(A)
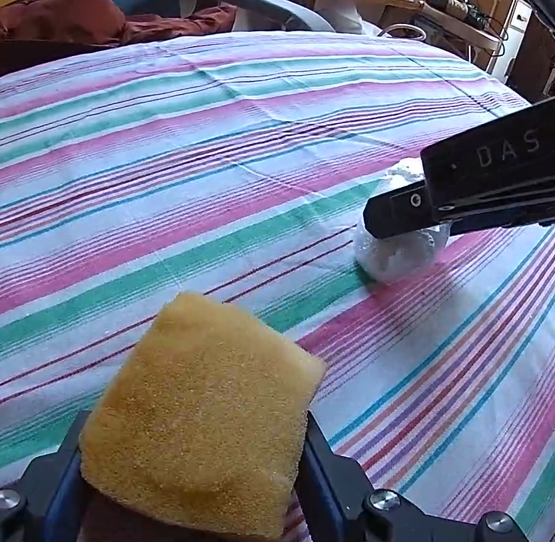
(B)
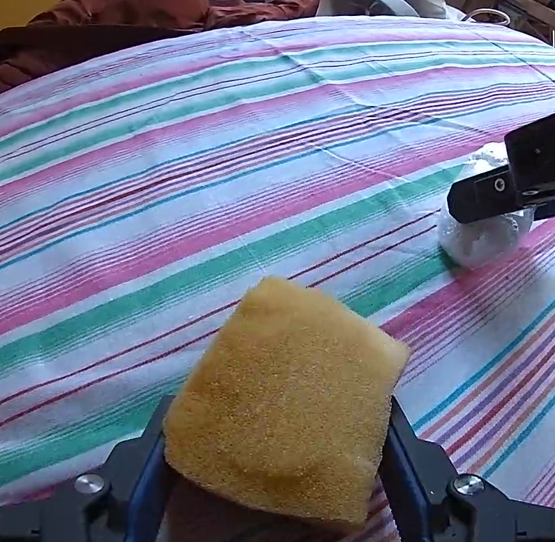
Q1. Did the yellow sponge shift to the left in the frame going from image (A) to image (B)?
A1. No

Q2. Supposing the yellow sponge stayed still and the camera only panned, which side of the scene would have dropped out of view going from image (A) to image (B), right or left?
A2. Right

